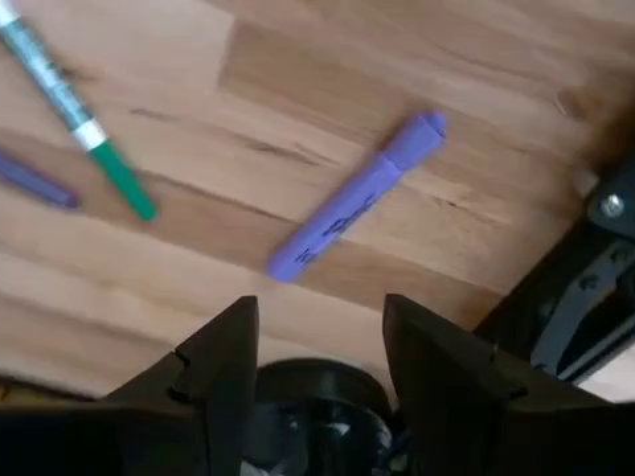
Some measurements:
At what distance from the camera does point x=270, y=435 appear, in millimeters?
321 millimeters
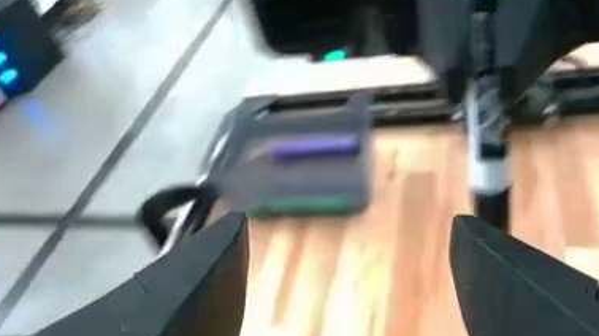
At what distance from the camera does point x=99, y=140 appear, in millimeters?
2666 millimeters
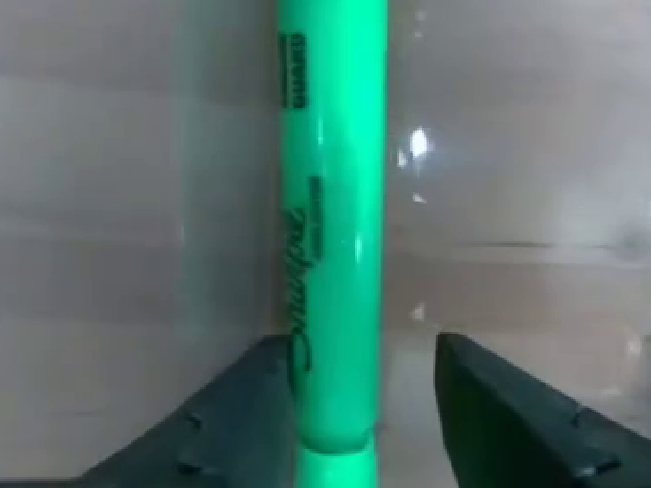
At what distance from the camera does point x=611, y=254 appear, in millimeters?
138 millimeters
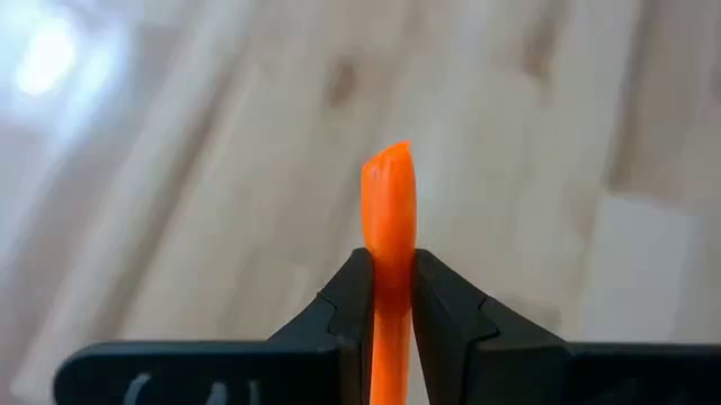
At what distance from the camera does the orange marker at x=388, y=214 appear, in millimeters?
93 millimeters
